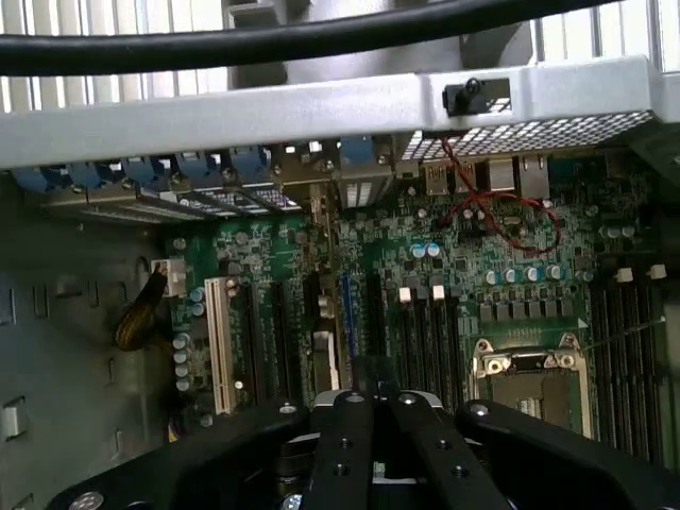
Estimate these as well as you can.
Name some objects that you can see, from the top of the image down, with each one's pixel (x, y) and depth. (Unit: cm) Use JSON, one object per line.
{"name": "red wire", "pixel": [479, 199], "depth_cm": 26.1}
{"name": "green motherboard", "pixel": [418, 278], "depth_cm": 26.9}
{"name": "black cable bundle", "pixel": [136, 329], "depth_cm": 21.3}

